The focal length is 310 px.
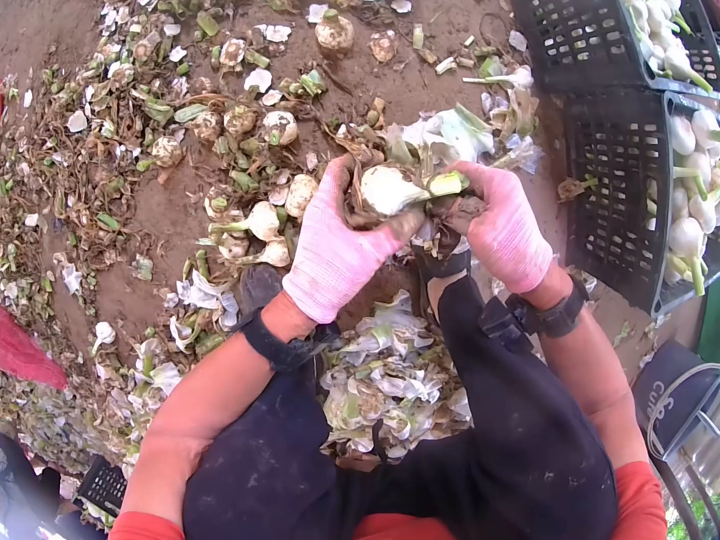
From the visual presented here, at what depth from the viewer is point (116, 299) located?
19.26 inches

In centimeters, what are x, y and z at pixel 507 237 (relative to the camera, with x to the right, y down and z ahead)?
(11.0, -2.3, 21.4)

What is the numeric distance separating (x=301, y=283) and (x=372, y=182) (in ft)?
0.313

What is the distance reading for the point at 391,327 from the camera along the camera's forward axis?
0.489 meters

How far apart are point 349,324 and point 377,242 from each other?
12.14 inches

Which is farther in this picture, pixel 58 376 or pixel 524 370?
pixel 58 376

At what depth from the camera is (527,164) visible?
423 millimetres

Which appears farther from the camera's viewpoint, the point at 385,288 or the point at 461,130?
the point at 385,288

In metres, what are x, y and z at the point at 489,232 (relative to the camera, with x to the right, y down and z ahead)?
(0.096, -0.026, 0.217)

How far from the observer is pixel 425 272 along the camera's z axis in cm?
43.3

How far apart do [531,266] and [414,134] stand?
0.837 ft

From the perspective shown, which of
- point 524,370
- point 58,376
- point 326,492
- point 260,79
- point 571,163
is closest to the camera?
point 326,492

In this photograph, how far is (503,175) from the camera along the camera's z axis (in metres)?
0.219

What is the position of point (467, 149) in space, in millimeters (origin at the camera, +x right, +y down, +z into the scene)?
(153, -164, 396)

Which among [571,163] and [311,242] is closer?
[311,242]

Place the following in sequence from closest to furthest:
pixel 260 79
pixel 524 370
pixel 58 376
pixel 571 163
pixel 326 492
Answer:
pixel 326 492
pixel 524 370
pixel 260 79
pixel 571 163
pixel 58 376

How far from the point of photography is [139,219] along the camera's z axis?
433 mm

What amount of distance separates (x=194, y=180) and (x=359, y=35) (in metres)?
0.327

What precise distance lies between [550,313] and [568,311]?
0.018 meters

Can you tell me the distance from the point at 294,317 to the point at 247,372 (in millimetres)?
68

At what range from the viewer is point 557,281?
0.219 meters

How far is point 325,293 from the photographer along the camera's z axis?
23.3 centimetres

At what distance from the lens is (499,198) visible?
21.9cm
